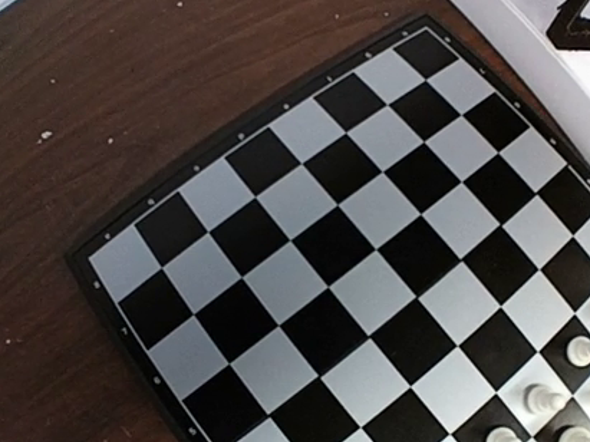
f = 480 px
### For this image, determine the depth of pixel [124, 314]. Measure in cm.
Somewhere near 24.5 centimeters.

### For this image, determine the depth of pixel [382, 309]. Measure in cm.
Somewhere near 23.6 centimeters.

### For this image, determine the depth of pixel [68, 210]. Measure in cm.
Somewhere near 28.7 centimeters.

### For this image, determine the depth of pixel [83, 114]. Measure in cm.
Somewhere near 31.1 centimeters.

### For this image, determine the depth of pixel [45, 105]. Measure in cm.
Somewhere near 31.8 centimeters.

